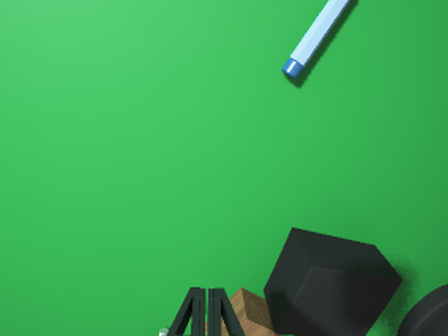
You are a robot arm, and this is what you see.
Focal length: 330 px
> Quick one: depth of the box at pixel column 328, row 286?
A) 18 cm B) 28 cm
A)
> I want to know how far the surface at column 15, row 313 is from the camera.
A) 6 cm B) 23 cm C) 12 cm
B)
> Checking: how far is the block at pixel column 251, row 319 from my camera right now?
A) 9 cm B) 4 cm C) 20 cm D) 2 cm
C)
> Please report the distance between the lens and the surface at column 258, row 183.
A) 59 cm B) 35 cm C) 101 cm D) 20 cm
D)
